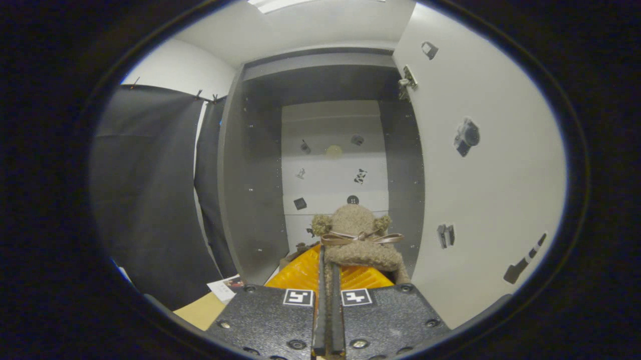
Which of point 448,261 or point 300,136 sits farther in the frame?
point 300,136

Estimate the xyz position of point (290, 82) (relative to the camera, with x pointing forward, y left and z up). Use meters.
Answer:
(0.309, 0.084, 0.285)

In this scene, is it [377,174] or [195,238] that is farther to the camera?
[195,238]

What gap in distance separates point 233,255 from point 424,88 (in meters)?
0.445

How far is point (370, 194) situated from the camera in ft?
1.638

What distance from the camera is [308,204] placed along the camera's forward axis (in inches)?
20.37

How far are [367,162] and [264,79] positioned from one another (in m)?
0.401

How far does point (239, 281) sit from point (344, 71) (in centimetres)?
92.7

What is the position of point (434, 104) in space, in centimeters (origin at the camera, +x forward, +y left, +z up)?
(15.4, -14.3, 12.4)

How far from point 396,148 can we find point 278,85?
0.347 m

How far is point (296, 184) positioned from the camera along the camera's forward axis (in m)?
0.521

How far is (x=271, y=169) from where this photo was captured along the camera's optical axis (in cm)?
44.5

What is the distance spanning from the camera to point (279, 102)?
466 millimetres

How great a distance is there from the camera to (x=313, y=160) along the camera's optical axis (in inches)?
20.37

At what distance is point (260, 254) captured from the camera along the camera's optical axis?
33.1cm

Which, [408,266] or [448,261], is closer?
[448,261]

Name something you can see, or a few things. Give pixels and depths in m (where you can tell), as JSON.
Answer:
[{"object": "tan board", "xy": [202, 310]}, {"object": "shoe cabinet", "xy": [250, 200], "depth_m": 0.324}, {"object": "brown knitted shoe", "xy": [355, 231]}, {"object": "hinge", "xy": [408, 80], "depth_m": 0.191}]

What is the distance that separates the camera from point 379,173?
0.497 meters
